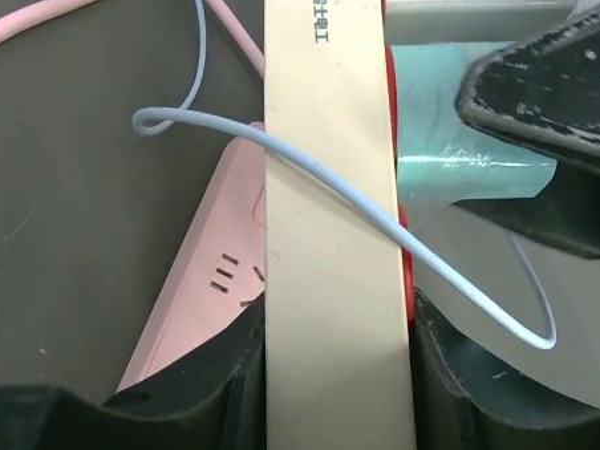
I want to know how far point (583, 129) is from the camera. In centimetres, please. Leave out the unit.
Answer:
9.8
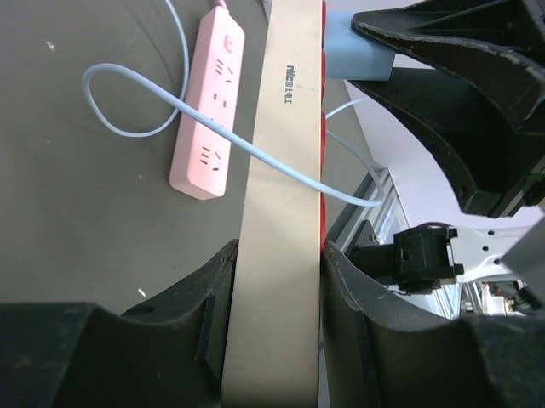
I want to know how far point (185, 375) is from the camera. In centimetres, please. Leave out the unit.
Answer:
6.4
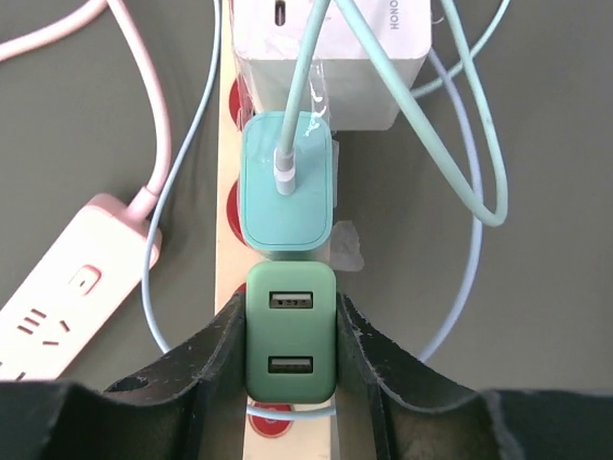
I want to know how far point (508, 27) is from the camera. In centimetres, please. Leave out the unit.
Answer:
21.0
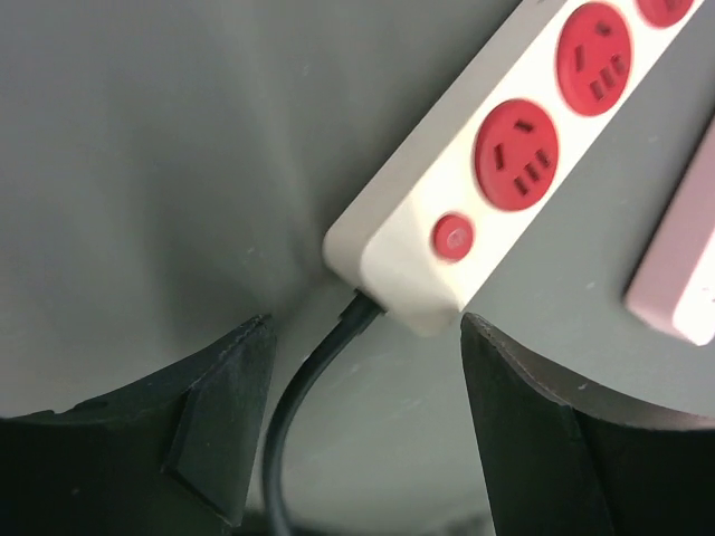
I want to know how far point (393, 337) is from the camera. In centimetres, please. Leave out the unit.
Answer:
17.5
